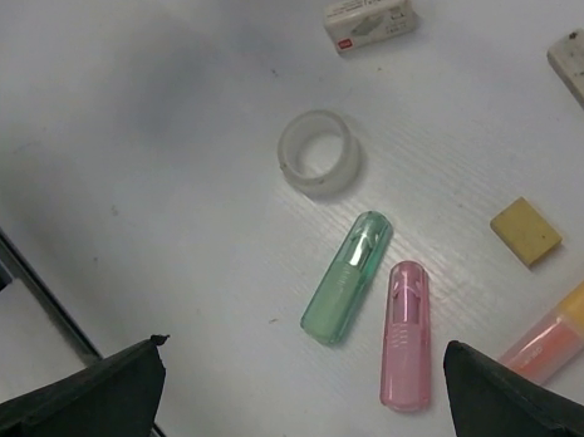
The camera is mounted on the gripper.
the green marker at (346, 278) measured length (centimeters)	8.5
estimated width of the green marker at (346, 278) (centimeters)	2.7
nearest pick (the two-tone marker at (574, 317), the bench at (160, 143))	two-tone marker
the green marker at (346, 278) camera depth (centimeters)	29.5
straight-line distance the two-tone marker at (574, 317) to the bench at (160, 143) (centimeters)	30.7
